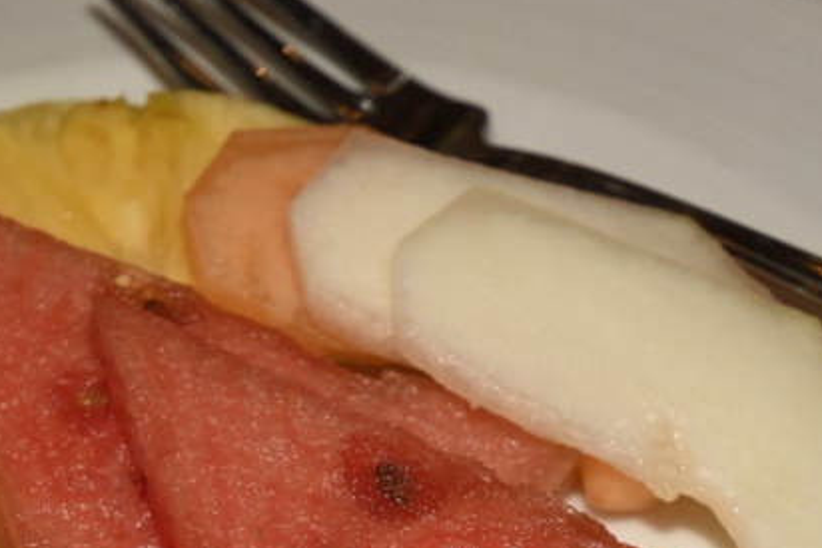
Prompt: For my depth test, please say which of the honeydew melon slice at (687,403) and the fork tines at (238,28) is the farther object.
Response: The farther one is the fork tines.

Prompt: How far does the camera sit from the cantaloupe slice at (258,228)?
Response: 27.5 cm or so.

